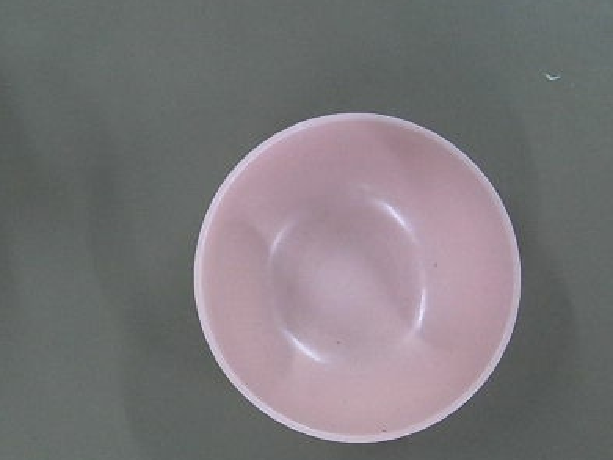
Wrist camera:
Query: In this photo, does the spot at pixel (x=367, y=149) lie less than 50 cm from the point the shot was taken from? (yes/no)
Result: Yes.
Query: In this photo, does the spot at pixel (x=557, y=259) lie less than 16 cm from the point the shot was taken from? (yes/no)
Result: No.
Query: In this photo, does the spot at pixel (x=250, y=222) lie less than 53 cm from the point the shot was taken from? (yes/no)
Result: Yes.
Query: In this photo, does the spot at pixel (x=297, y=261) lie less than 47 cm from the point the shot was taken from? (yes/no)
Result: Yes.
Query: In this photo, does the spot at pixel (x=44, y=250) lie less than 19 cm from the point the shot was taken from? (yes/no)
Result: No.
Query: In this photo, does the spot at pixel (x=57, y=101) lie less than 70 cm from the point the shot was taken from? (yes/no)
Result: Yes.
